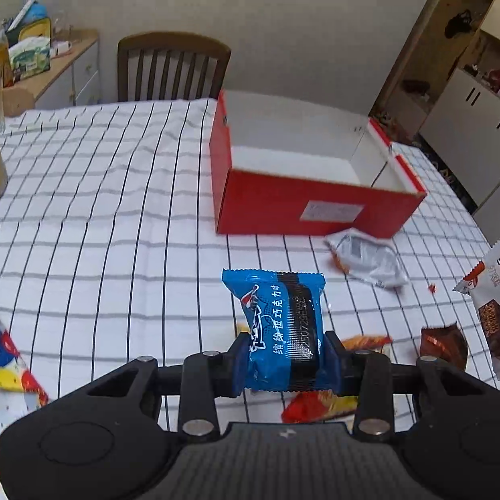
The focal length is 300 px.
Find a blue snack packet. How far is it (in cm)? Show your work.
Position in the image: (282, 306)
Edge pixels: (273, 271), (276, 390)
Apparent span = √((276 - 273)² + (390 - 271)²) = 119 px
True span ≈ 6.3 cm
Distance from the camera = focal length · true span / apparent span = 300 · 6.3 / 119 = 15.9 cm
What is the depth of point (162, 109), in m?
0.500
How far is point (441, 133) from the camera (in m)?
2.201
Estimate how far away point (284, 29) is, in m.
0.911
